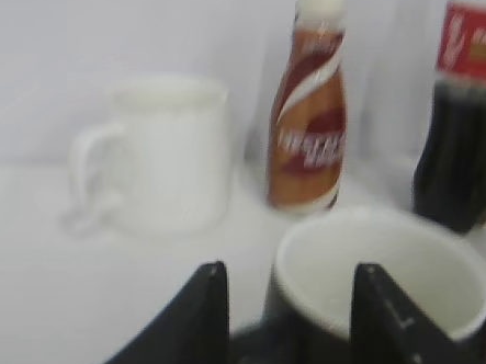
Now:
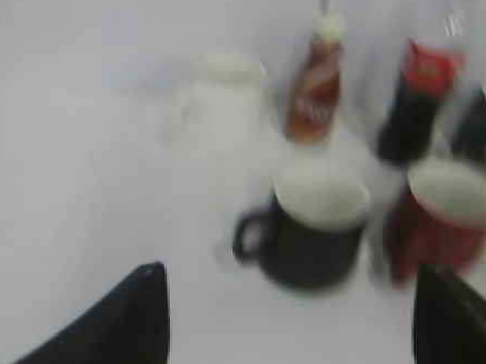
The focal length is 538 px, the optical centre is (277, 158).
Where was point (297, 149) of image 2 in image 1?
[292, 217]
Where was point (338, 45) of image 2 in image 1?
[338, 35]
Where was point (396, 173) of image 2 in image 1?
[459, 234]
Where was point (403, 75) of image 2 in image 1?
[446, 66]
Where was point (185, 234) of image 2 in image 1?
out of view
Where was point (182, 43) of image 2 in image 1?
[95, 83]
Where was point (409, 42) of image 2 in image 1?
[452, 9]
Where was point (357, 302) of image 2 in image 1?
out of view
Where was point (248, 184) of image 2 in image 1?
hidden
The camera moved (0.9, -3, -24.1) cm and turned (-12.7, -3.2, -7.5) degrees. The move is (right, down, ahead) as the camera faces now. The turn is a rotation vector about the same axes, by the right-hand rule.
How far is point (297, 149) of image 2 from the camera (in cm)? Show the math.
Match in image 1: (292, 217)
Lens distortion: small
Corrected for the turn = (292, 217) rotated by (12.7, 3.2, 7.5) degrees = (322, 101)
Shift in y = 101 - 149 = -48 px
Pixels from centre = 101 - 158 = -57 px
Depth = (focal length × move down - pixels from centre × move ahead) / shift = (538 × (-3) - (-57) × (-24.1)) / (-48) = (-1614 - 1373.7) / (-48) = -2987.7 / (-48) = 62.2 cm
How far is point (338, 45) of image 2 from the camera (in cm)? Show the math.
Match in image 1: (338, 35)
Lens distortion: small
Corrected for the turn = (338, 35) rotated by (12.7, 3.2, 7.5) degrees = (400, -89)
Shift in y = -89 - 45 = -134 px
Pixels from centre = -89 - 158 = -247 px
Depth = (focal length × move down - pixels from centre × move ahead) / shift = (538 × (-3) - (-247) × (-24.1)) / (-134) = (-1614 - 5952.7) / (-134) = -7566.7 / (-134) = 56.5 cm
